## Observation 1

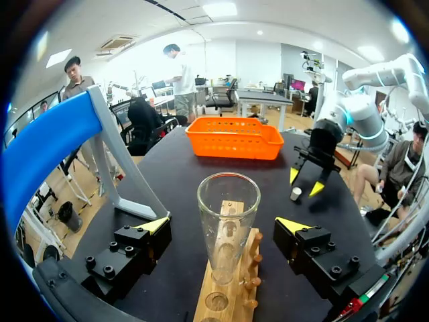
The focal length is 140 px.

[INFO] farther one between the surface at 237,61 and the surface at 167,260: the surface at 237,61
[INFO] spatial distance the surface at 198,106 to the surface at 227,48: 2604 mm
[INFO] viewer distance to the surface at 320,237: 58 mm
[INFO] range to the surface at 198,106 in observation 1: 3412 mm
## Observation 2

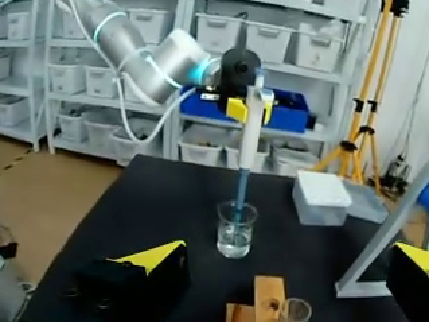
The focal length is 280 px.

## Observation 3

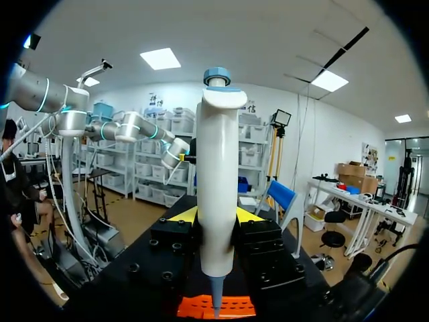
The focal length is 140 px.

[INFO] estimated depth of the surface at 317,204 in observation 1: 279 mm
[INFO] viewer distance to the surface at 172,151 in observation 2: 2058 mm
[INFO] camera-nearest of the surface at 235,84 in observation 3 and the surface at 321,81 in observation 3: the surface at 321,81 in observation 3
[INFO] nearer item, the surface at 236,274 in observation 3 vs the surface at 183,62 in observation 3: the surface at 236,274 in observation 3
